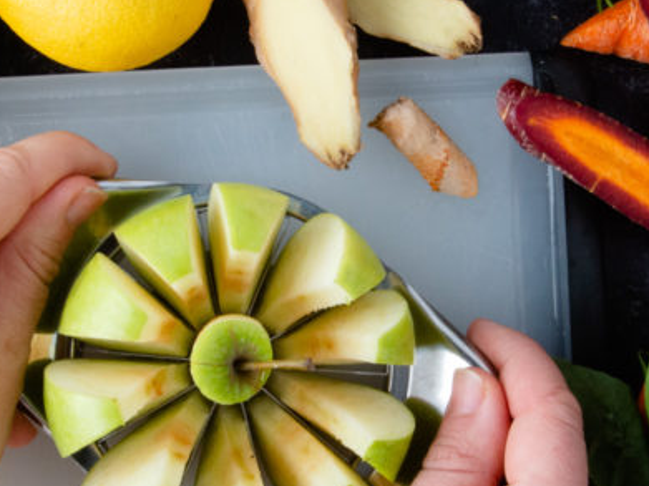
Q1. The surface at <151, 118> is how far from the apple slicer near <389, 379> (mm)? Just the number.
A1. 117

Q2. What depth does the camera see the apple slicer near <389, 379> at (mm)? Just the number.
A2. 417

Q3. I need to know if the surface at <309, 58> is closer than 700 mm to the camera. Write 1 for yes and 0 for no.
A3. 1

